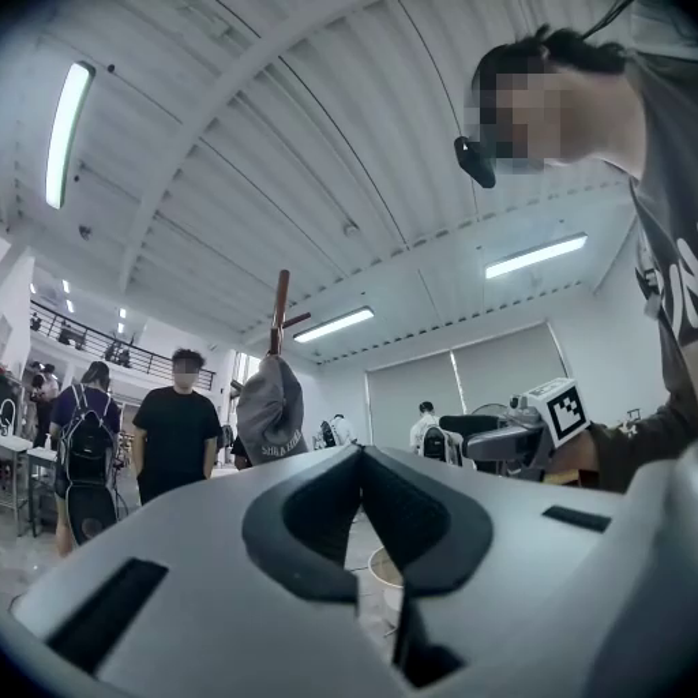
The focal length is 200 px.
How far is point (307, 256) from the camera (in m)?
1.956
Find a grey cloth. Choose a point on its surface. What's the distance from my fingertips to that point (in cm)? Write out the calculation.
Where the fingertips would meet: at (370, 441), depth ~ 11.0 cm
Grey cloth: at (270, 401), depth ~ 35.9 cm
Ahead = object depth - fingertip depth = 35.9 - 11.0 = 24.9 cm
Right of the fingertips ~ -16.8 cm
Down from the fingertips ~ 4.8 cm
Straight-line distance = sqrt(ahead**2 + right**2 + down**2) = sqrt(24.9**2 + (-16.8)**2 + 4.8**2) = 30.4 cm
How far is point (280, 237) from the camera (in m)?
1.712
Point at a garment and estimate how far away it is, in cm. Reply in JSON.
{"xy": [177, 423], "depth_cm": 105.7}
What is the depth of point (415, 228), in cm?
172.5
